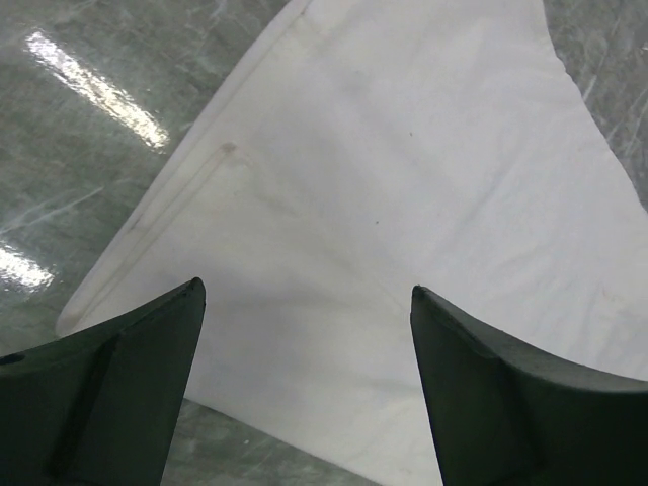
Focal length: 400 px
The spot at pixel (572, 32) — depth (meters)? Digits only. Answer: 0.340
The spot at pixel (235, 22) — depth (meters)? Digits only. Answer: 0.209
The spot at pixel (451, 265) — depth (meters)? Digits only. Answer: 0.309
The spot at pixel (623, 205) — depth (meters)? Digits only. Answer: 0.420
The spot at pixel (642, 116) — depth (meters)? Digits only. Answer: 0.414
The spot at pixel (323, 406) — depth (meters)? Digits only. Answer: 0.272
